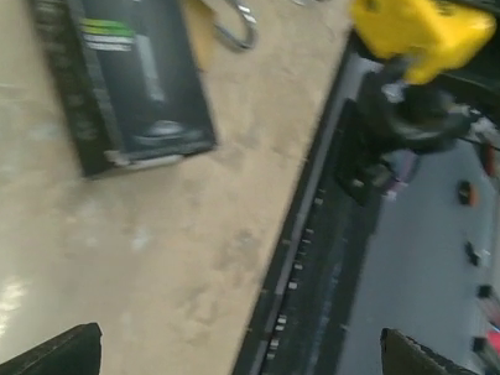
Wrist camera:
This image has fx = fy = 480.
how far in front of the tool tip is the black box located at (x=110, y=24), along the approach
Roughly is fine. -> 10 in forward.
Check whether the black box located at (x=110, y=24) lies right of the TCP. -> nope
